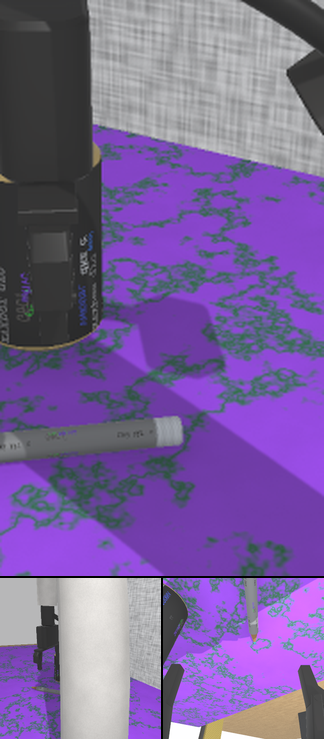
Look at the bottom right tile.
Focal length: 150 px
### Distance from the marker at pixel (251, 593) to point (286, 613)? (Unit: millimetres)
~61 mm.

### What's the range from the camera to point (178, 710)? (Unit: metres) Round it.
~0.62 m.

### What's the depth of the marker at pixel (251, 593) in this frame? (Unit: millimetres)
~163 mm.

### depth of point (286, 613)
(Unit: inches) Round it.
~8 in.

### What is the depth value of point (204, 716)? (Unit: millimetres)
~674 mm.

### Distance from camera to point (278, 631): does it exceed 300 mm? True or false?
False.

